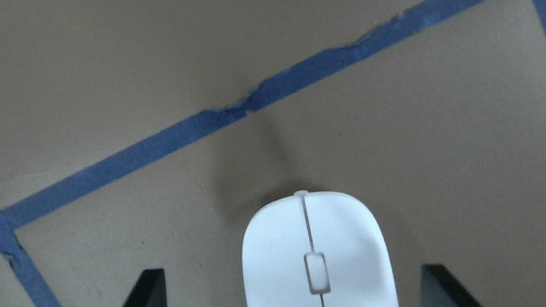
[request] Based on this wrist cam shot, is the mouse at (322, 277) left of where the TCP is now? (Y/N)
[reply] N.
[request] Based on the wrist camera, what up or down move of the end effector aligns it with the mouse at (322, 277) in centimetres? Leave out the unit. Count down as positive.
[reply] -0.2
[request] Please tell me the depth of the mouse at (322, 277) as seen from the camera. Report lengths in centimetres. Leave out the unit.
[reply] 15.6
